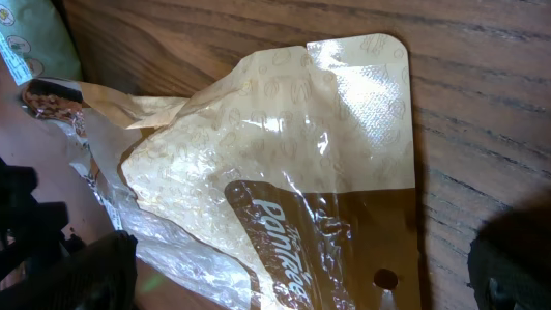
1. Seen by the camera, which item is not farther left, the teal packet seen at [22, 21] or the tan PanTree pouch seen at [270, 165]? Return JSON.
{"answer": "the tan PanTree pouch"}
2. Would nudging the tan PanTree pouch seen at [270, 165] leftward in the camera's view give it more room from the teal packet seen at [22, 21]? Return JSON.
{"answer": "no"}
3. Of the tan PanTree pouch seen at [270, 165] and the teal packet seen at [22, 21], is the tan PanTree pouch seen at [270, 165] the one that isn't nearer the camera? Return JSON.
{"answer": "no"}
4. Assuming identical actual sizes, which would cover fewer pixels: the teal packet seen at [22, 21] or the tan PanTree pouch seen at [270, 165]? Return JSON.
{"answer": "the teal packet"}
